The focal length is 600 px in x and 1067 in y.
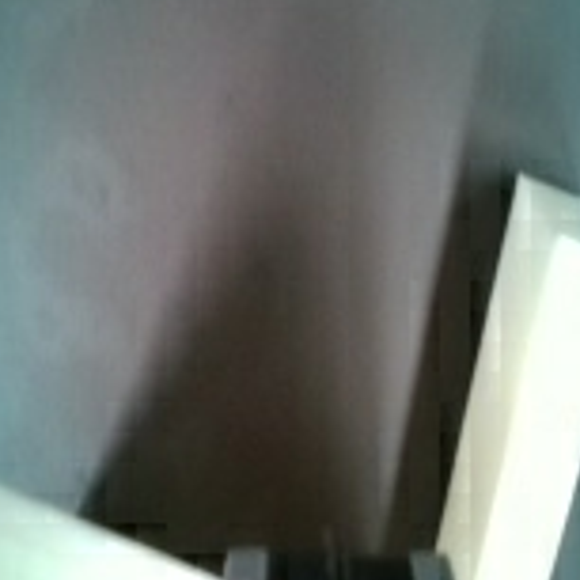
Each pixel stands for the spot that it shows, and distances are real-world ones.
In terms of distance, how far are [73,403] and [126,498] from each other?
2.5 cm

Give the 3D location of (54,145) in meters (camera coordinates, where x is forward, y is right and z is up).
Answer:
(0.175, -0.068, 0.024)

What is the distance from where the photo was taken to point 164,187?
0.581ft

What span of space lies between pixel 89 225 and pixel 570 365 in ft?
0.449

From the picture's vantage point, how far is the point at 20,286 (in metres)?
0.184

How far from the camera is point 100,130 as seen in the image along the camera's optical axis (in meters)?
0.173

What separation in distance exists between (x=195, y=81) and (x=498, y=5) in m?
0.085

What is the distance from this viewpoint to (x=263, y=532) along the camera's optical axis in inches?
8.04

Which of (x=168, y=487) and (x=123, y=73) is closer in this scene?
(x=123, y=73)

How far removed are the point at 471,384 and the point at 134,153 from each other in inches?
4.40

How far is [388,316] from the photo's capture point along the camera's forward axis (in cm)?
18.6

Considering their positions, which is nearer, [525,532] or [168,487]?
[525,532]

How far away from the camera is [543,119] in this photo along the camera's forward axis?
172mm

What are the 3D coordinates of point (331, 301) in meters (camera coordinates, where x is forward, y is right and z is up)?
(0.185, 0.013, -0.002)

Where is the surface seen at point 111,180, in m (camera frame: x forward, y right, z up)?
(0.177, -0.052, 0.018)

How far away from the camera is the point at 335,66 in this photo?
169 mm

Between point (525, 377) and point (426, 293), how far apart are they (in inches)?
1.38

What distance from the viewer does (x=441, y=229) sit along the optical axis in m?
0.179

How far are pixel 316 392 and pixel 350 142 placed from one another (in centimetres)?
4.7

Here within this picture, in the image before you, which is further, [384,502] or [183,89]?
[384,502]

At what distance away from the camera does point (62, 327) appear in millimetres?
187
